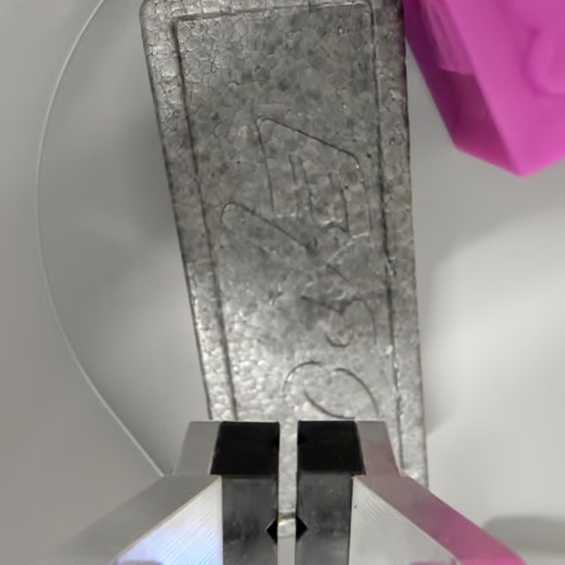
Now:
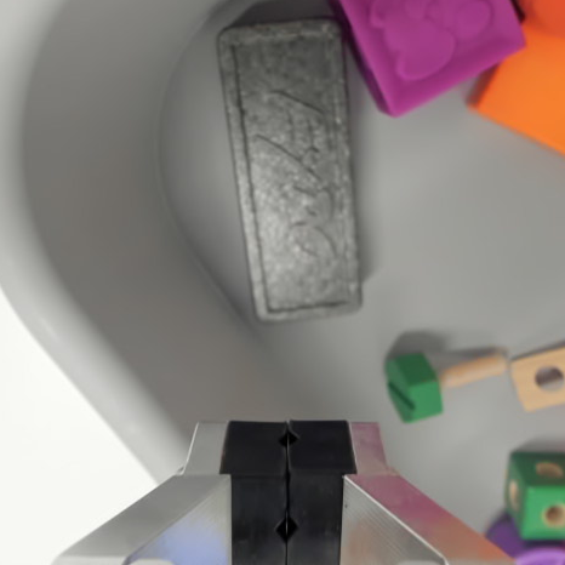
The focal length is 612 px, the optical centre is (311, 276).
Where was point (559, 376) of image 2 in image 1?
out of view
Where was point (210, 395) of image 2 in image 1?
out of view
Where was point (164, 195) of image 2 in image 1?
[61, 305]
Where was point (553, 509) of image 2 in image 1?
out of view
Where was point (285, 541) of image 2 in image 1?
moved
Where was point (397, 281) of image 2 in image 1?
[480, 439]
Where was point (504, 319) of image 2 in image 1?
out of view
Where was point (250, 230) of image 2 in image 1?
[217, 377]
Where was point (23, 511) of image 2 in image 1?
out of view
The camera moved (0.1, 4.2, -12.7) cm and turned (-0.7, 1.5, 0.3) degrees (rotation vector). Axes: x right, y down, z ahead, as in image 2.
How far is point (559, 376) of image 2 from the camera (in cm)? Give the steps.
Match in image 1: out of view, so can't triangulate
Depth: about 32.0 cm
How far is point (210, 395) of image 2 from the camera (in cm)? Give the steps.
Match in image 1: out of view, so can't triangulate
Depth: about 23.2 cm
